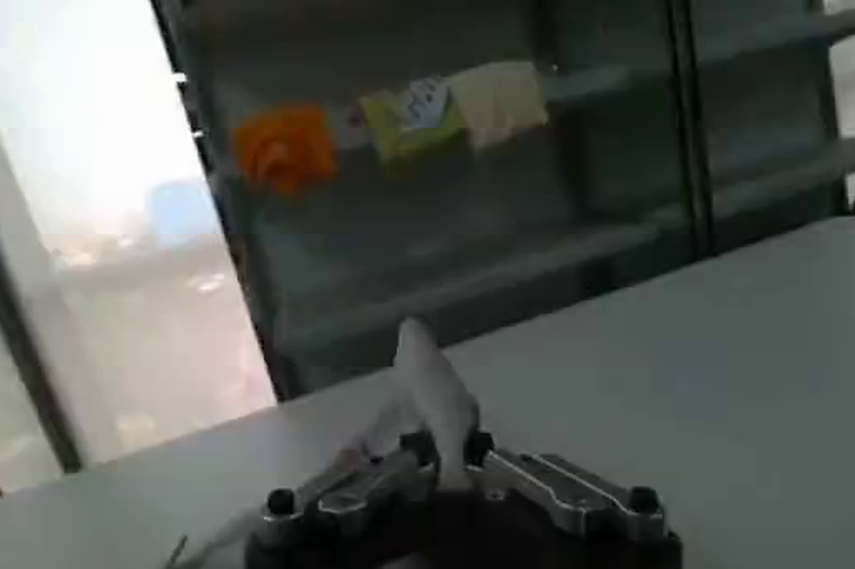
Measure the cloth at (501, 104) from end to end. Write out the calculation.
Actual size ≈ 14.9 cm
Endpoints: (487, 66), (513, 134)
Size in pixels = √((513 - 487)² + (134 - 66)²) = 73 px
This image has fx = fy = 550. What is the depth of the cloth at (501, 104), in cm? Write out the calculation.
Distance = focal length · actual size / size in pixels = 550 · 14.9 / 73 = 112.3 cm
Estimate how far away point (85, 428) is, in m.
1.630
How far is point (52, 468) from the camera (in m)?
1.638
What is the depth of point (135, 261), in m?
1.555
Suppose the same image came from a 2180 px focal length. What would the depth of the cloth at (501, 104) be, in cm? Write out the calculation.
Distance = focal length · actual size / size in pixels = 2180 · 14.9 / 73 = 445.0 cm
